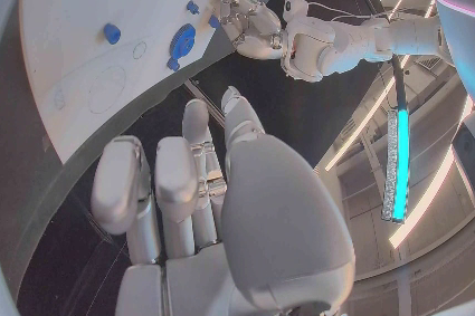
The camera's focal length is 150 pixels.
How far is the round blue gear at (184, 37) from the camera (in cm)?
25.1
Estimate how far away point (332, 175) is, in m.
2.928
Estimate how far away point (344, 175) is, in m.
3.044
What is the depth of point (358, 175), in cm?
273.3
